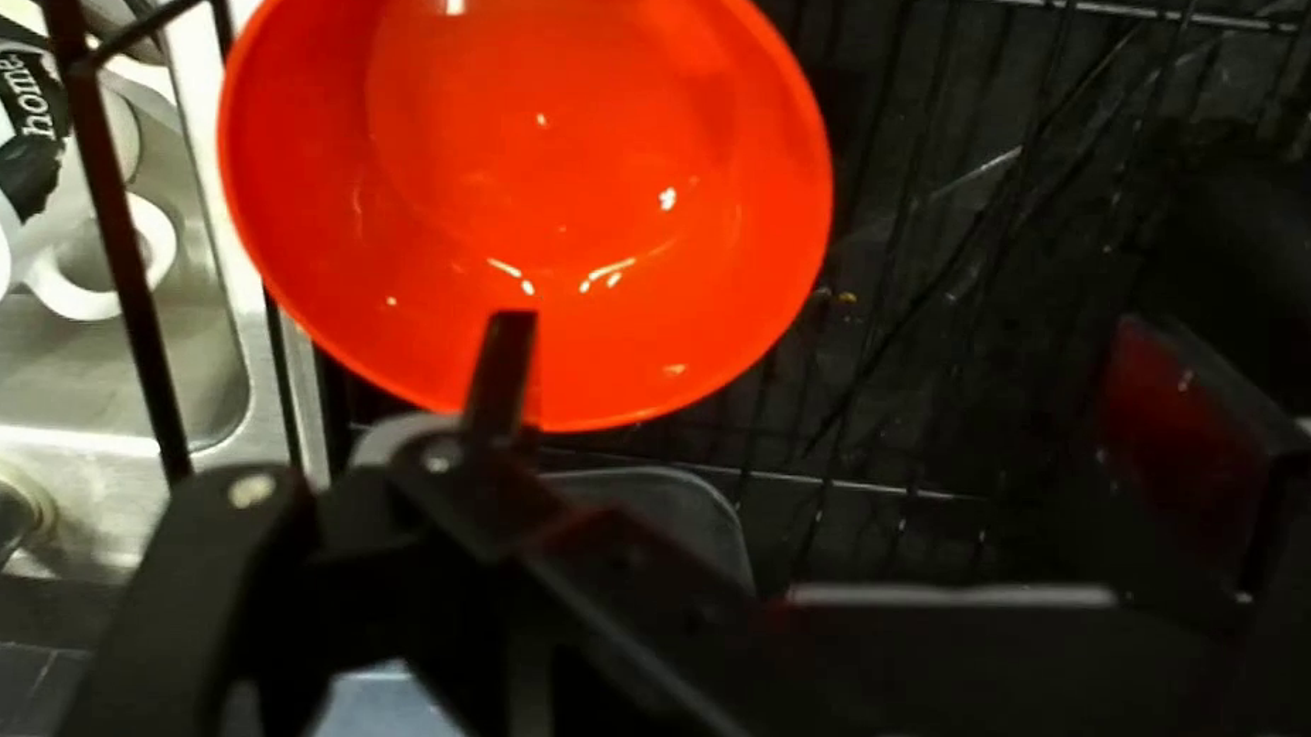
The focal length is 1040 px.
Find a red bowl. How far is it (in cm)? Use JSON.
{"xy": [524, 123], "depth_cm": 27.5}
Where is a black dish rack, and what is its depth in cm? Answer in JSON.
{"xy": [1071, 36], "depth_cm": 27.0}
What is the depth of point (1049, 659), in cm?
8.8
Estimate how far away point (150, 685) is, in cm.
8.1
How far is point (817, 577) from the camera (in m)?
0.389
